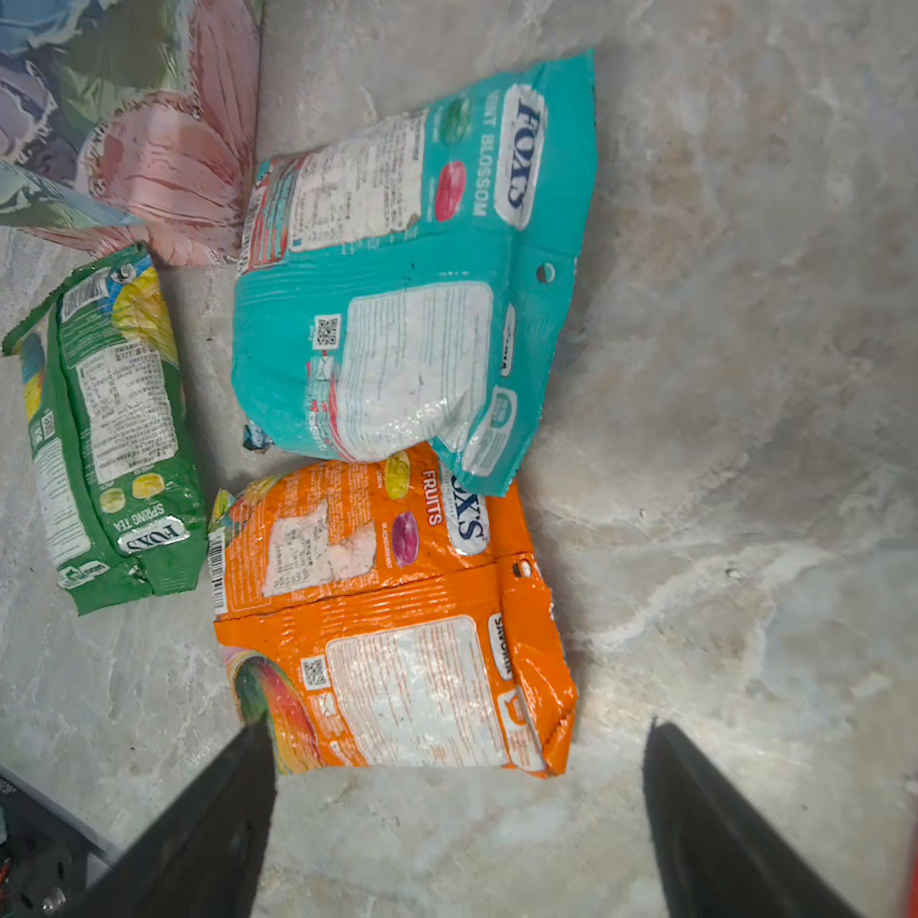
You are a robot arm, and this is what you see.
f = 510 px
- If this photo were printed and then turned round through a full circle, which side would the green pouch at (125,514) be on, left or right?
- Left.
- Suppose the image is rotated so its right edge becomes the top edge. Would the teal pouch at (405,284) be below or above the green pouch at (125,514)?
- Above.
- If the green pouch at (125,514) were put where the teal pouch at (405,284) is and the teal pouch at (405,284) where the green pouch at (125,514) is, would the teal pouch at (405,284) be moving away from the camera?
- Yes.
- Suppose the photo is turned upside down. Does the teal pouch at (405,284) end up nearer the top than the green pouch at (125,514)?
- No.
